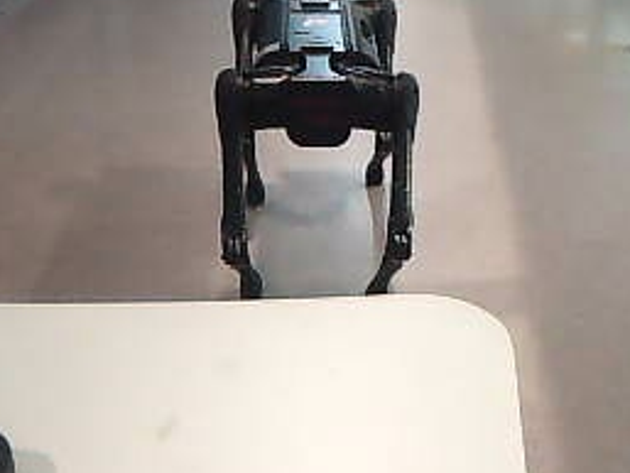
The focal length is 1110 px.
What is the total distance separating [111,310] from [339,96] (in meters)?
1.152

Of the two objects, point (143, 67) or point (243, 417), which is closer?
point (243, 417)

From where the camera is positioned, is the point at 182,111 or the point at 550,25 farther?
the point at 550,25

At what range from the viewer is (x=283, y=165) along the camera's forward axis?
8.302 feet

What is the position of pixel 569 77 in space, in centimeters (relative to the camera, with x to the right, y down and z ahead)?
(71.1, -44.6, 306.6)

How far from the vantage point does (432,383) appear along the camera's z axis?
1.729ft

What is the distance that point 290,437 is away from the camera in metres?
0.491

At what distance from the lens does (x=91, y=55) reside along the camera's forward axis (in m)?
3.232

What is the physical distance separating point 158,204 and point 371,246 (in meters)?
0.473

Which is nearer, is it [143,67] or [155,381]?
[155,381]

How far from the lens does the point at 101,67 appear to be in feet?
10.314

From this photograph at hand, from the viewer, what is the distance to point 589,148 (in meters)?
2.611

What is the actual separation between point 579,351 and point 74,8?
7.745 ft

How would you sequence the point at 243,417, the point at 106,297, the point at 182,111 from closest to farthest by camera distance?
the point at 243,417 → the point at 106,297 → the point at 182,111

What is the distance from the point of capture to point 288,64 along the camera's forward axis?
178.5 centimetres

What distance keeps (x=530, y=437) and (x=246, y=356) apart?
1.146 metres

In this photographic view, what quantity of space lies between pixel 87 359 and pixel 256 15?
1.628m

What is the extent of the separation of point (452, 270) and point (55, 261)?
0.740 metres

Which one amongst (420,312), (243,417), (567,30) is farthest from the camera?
(567,30)

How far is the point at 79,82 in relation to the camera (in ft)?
9.906

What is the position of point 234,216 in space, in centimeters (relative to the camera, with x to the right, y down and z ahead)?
(-12.4, -3.0, 174.3)

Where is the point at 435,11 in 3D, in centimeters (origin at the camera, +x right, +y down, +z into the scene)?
(39.6, -74.5, 366.1)

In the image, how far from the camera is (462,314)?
0.583m
